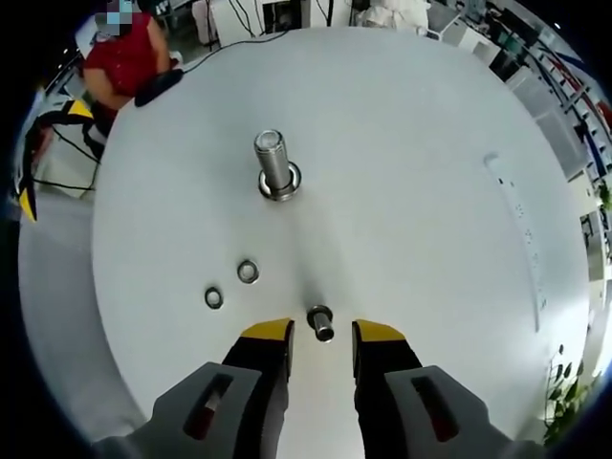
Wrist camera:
Quick one: how much further out is the spot at 405,162 than the large upright bolt at 275,165? (Unit: centimetres) Answer in JSON.
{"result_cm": 5.9}
Checking: how far is the spot at 240,184 from my camera right now? (Unit: centimetres) Answer in JSON.
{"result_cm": 17.9}
What's the distance between the spot at 240,184 and the large upright bolt at 275,165? (Unit: centimetres) Answer in JSON.
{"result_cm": 6.6}
ok so the spot at 255,215 and the spot at 352,119, which one is further away from the camera in this shot
Answer in JSON.
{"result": "spot at 352,119"}
Which is farther away in this picture, the spot at 288,126 or the spot at 398,242? Answer in JSON.
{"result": "spot at 288,126"}
What's the distance from my viewpoint to the spot at 404,257? (Unit: centimetres) Answer in JSON.
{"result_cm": 16.5}
